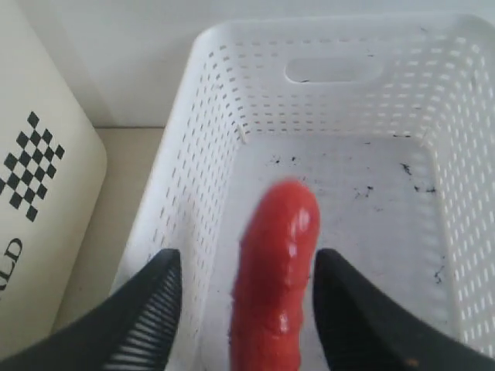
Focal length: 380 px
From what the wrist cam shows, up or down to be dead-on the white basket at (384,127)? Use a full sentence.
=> The gripper, to aim squarely at the white basket at (384,127), must move in the image up.
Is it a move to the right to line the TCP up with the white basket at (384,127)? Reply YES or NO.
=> YES
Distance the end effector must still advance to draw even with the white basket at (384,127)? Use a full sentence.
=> Only counting the approach direction, the white basket at (384,127) is forward of the fingertip plane by 137 mm.
